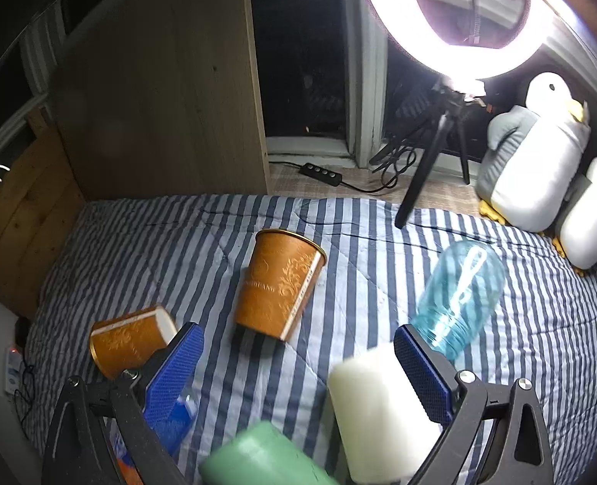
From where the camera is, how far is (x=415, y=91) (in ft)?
0.93

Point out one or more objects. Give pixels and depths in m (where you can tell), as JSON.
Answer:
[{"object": "white cup", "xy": [381, 410], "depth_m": 0.114}, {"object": "brown paper cup", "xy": [280, 284], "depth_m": 0.190}, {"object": "green bottle", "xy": [266, 458], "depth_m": 0.103}, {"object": "tripod", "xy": [443, 124], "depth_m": 0.227}, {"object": "striped bed", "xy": [373, 260], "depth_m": 0.259}, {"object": "clear blue cup", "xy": [460, 294]}]

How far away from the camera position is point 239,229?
1.008 ft

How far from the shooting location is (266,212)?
31.2cm

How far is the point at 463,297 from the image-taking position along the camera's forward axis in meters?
0.16

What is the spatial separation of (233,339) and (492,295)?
0.831 ft

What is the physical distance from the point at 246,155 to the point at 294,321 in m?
0.23

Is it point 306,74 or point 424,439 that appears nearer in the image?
point 424,439

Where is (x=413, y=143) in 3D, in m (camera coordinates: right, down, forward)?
(0.175, -0.154, 0.310)

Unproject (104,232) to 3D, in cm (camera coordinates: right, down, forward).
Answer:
(-37.5, -2.5, 34.5)

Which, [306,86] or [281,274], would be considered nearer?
[281,274]

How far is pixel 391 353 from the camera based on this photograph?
13.8 cm

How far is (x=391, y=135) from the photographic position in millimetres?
354

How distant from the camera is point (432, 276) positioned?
195 millimetres

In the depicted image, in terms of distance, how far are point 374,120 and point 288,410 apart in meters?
0.40

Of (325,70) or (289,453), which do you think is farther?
(325,70)

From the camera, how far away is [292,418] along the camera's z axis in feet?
0.55

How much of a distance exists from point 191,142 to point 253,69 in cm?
14.3
